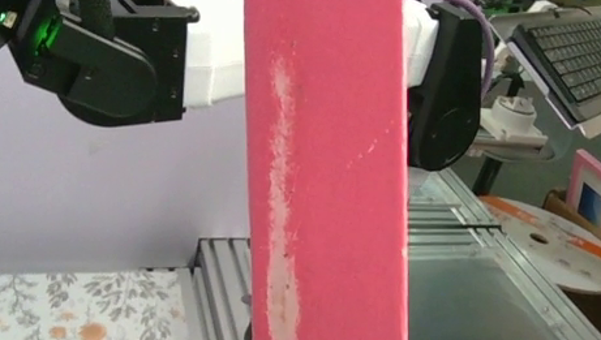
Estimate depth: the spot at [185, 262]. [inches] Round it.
about 34 inches
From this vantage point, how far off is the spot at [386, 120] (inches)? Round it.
about 3 inches
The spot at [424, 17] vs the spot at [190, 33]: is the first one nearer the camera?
no
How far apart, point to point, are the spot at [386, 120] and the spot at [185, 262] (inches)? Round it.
about 32 inches
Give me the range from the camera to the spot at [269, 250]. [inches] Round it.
about 3 inches
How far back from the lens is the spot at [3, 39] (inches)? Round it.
about 10 inches
